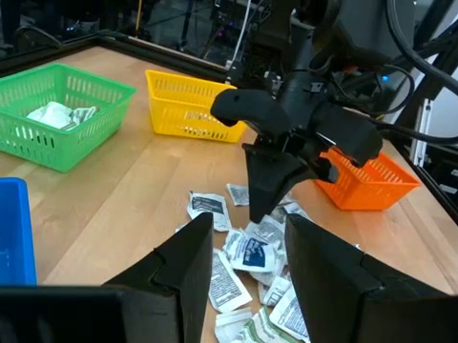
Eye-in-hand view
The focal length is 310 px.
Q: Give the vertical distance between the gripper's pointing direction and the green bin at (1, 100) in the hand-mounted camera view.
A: Move 2 cm up.
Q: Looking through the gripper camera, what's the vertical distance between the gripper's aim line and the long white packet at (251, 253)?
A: 10 cm down in the wrist view.
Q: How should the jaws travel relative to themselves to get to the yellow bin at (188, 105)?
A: It needs 5 cm left, 0 cm up and 31 cm forward.
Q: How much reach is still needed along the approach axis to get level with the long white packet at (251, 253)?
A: 14 cm along the approach axis.
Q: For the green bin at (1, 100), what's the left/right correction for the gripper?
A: Just about 24 cm left.
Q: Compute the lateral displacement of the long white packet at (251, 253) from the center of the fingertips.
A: Approximately 2 cm right.
